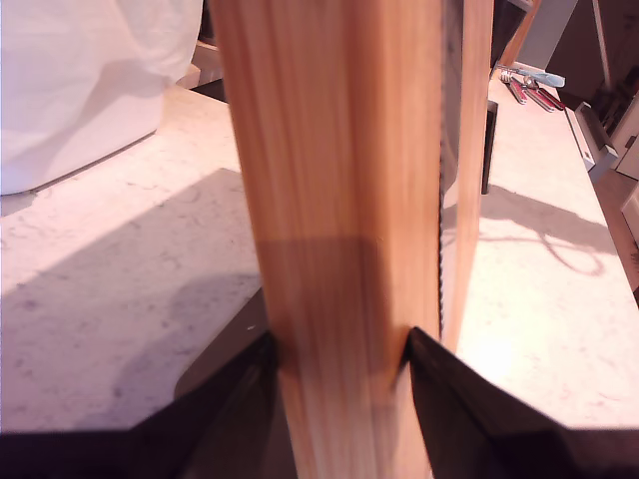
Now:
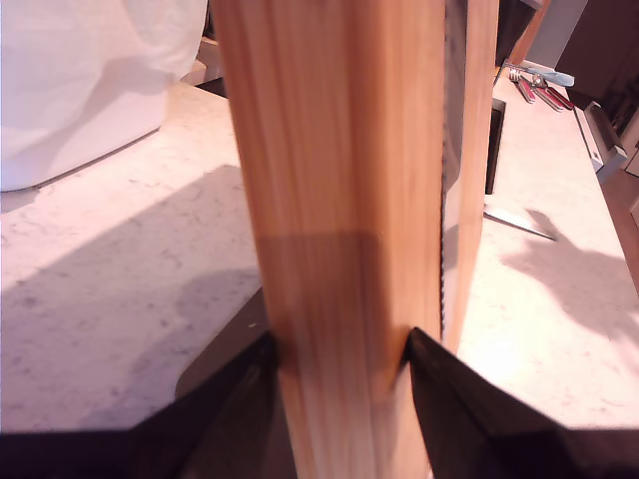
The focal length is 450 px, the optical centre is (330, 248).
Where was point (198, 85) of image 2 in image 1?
[192, 88]
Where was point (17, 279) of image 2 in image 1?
[17, 282]
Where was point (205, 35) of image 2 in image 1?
[199, 39]
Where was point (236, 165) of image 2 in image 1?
[232, 167]
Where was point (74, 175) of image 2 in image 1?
[71, 178]
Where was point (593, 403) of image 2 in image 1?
[590, 397]
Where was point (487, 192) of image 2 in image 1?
[483, 191]
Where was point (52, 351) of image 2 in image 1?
[54, 353]
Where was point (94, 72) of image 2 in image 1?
[91, 75]
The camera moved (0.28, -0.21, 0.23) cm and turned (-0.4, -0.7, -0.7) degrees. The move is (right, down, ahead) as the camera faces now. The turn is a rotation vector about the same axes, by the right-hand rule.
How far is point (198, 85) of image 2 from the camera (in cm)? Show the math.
In image 1: (192, 88)
Lens distortion: small
Corrected for the turn = (192, 88) rotated by (0.4, 0.7, 0.7) degrees = (200, 83)
Shift in x = 200 - 198 = 2 px, too small to triangulate
Estimated depth ≈ 59.2 cm
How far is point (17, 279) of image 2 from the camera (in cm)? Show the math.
In image 1: (17, 282)
Lens distortion: small
Corrected for the turn = (17, 282) rotated by (0.4, 0.7, 0.7) degrees = (25, 275)
Shift in x = 25 - 17 = 8 px, too small to triangulate
Estimated depth ≈ 24.2 cm
